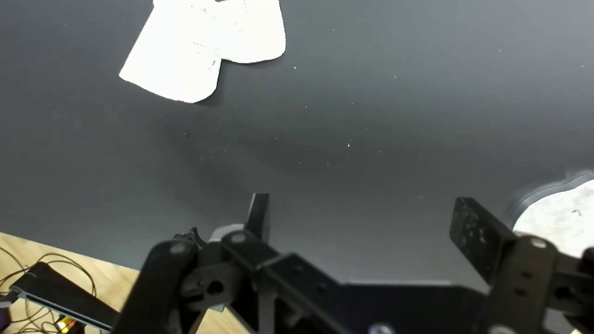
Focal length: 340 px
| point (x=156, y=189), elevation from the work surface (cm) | 0.0 |
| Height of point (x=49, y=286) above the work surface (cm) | 17.2 |
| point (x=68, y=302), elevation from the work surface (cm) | 18.2 |
